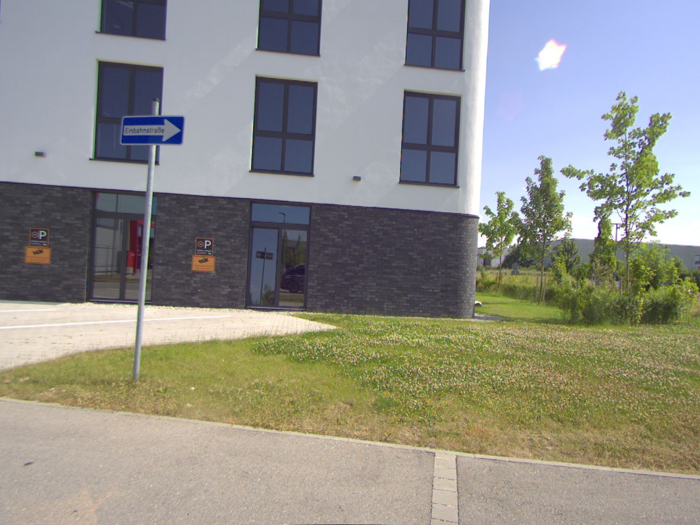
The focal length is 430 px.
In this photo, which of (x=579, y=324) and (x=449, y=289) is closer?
(x=579, y=324)

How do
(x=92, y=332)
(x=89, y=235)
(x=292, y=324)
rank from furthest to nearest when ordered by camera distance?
1. (x=89, y=235)
2. (x=292, y=324)
3. (x=92, y=332)

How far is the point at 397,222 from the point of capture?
39.5 ft

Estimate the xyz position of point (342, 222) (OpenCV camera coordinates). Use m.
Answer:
(-0.20, -1.07, 11.89)

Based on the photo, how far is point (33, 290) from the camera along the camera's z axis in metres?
10.9

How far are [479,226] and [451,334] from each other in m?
20.5

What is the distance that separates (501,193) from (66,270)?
23.9 m

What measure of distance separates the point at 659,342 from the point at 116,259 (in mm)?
12469

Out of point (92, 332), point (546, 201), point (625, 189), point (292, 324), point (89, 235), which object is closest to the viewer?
point (92, 332)

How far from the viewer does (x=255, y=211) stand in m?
11.7

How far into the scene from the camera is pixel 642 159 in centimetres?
1327

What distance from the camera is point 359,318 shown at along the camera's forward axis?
9916 millimetres

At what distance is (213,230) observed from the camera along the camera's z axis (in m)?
11.5

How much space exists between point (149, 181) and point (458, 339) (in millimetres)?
8730

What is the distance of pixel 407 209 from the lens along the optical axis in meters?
12.1

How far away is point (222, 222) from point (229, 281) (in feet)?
5.02

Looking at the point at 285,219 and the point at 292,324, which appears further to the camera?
the point at 285,219

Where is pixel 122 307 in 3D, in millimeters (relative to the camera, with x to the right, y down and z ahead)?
(-5198, 1000, 9771)

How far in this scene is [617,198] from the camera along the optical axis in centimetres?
1322

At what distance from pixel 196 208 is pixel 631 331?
10.9 metres

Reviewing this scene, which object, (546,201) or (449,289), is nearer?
(449,289)

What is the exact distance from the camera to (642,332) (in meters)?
9.36

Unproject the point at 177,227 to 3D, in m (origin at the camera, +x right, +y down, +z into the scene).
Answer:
(-4.59, -0.90, 11.36)
